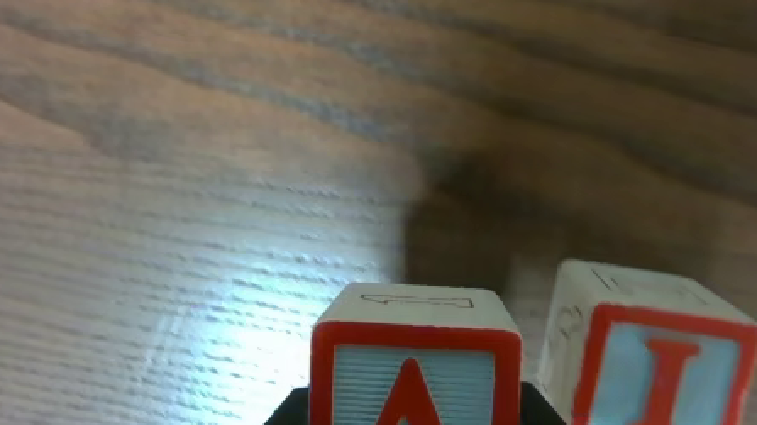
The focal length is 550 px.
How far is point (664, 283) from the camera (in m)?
0.114
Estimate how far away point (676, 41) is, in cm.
11.5
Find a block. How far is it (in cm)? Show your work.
Location: (414, 342)
Endpoints: (310, 400), (516, 411)
Size in the image = sqrt((516 - 310)**2 + (411 - 400)**2) = 206 px
Physical size ~ 3.0 cm
Depth = focal length * physical size / size in the image = 550 * 3.0 / 206 = 8.0 cm
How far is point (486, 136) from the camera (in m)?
0.122
